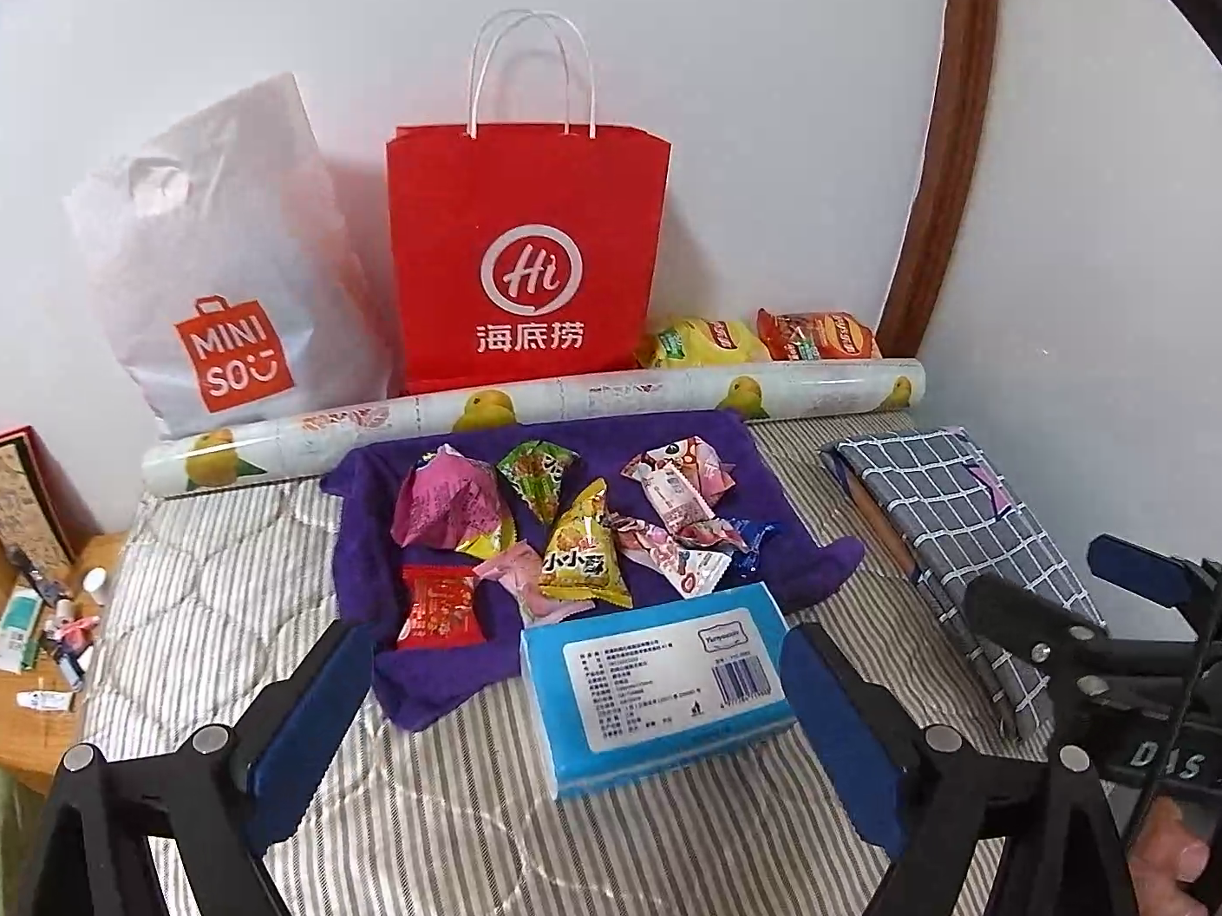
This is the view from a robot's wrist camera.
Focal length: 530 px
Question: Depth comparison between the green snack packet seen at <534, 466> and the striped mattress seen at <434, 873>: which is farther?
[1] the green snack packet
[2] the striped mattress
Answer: 1

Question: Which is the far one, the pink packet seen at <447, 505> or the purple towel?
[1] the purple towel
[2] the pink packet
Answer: 2

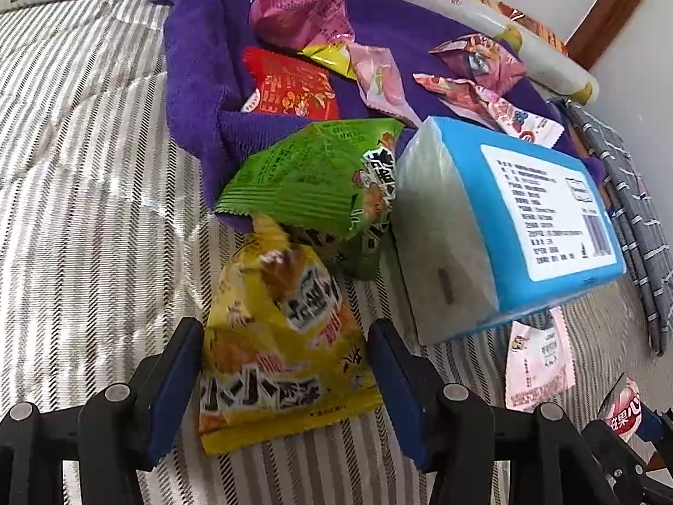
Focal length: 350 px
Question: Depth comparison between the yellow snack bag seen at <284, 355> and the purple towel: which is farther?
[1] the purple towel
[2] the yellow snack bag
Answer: 1

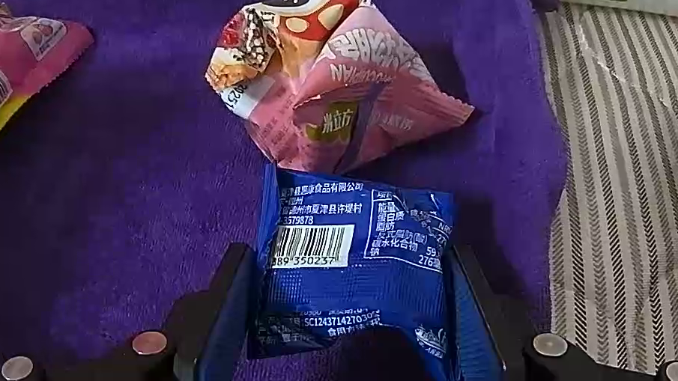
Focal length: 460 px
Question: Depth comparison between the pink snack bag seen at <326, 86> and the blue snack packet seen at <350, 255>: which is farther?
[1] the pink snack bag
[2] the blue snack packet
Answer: 1

